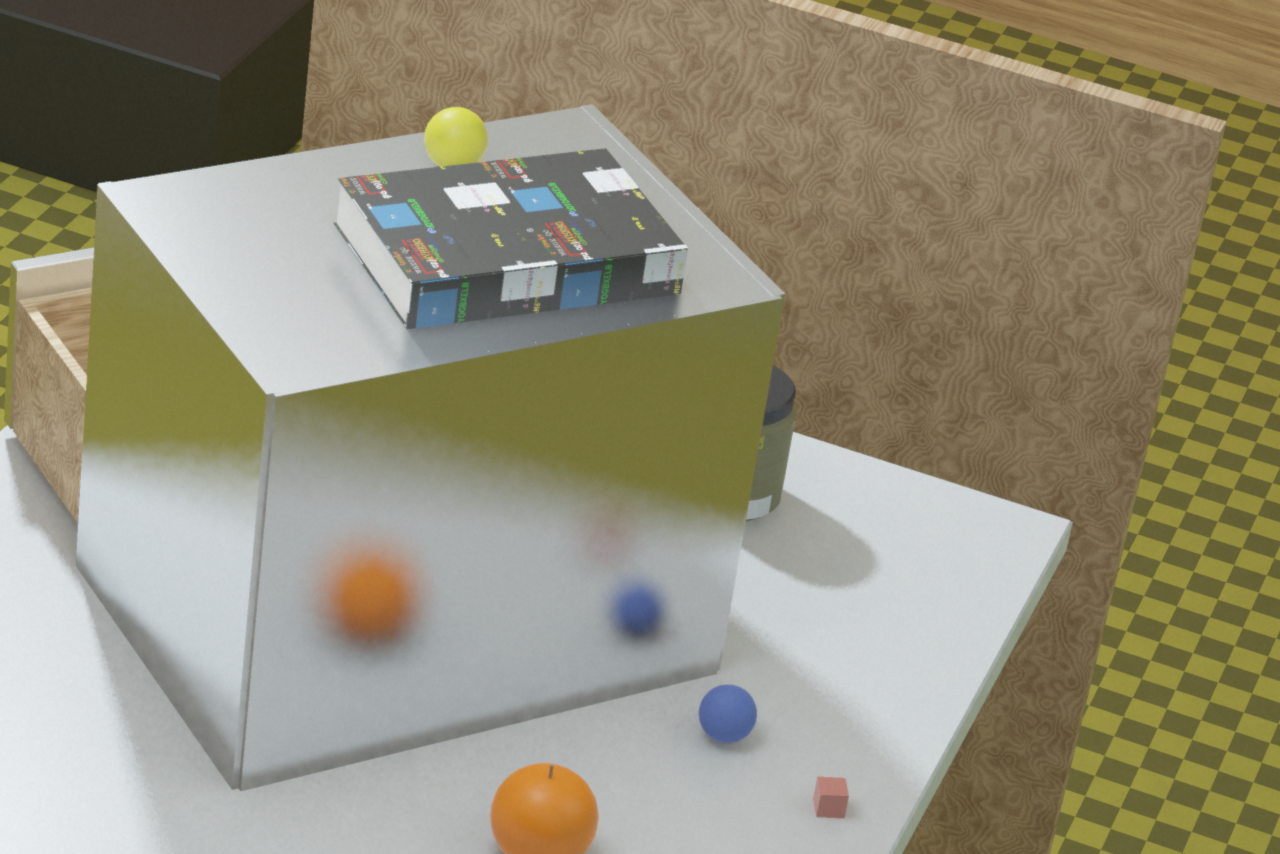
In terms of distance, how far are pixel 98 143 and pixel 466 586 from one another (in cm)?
244.9

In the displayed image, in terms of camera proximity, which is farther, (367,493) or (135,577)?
(135,577)

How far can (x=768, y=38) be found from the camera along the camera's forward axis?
9.960 feet

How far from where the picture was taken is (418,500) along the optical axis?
2436mm

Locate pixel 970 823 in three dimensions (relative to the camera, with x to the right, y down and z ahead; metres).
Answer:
(0.288, 0.345, 3.338)

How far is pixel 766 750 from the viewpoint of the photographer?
8.548 ft

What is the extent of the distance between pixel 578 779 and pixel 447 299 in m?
0.320

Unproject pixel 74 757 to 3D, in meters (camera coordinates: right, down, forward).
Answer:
(-0.369, 0.216, 2.506)

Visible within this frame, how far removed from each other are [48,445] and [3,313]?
192.4 centimetres

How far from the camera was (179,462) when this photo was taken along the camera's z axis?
8.117 feet

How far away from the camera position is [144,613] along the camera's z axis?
2579mm

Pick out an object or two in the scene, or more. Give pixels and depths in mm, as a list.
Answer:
- book (508, 237): 2453 mm

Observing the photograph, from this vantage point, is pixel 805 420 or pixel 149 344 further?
pixel 805 420

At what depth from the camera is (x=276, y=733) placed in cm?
248.6

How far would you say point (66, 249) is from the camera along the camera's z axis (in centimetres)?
475.6

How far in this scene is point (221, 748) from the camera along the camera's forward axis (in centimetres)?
250.1

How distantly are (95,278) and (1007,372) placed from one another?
34.07 inches
